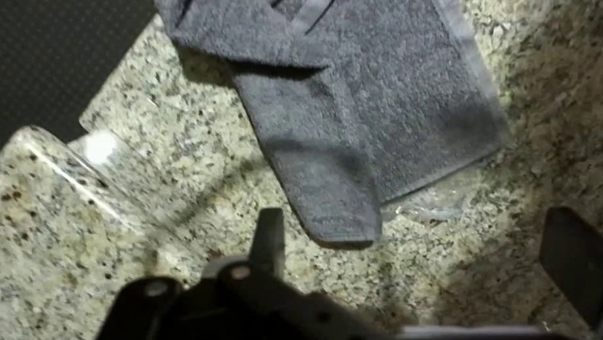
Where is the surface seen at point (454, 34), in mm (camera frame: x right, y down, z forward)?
(137, -121, 424)

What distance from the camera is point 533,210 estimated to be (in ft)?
1.607

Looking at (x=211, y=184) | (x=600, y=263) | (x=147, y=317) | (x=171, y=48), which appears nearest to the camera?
(x=147, y=317)

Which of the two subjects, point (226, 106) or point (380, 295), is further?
point (380, 295)

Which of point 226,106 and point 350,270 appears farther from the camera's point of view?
point 350,270

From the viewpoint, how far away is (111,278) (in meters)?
0.445

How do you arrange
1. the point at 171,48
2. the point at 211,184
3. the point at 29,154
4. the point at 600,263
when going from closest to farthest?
1. the point at 600,263
2. the point at 29,154
3. the point at 171,48
4. the point at 211,184

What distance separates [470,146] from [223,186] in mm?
262

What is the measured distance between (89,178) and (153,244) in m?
0.080

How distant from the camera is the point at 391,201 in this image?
495 millimetres

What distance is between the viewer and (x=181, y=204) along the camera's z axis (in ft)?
1.697

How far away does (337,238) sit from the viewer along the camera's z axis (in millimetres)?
500

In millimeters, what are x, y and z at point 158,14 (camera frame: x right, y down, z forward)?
(-139, -152, 479)

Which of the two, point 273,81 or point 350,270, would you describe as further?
point 350,270

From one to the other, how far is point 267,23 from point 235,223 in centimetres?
23.1

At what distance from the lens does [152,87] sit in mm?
503

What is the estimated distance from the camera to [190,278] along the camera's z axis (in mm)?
436

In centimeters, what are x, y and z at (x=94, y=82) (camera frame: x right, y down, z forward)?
(-22.0, -9.3, 52.6)

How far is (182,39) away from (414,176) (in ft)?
0.791

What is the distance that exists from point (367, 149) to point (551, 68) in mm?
190

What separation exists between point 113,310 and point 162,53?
0.425 meters

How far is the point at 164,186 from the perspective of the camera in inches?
20.38

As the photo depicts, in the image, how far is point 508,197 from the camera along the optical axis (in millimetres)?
489
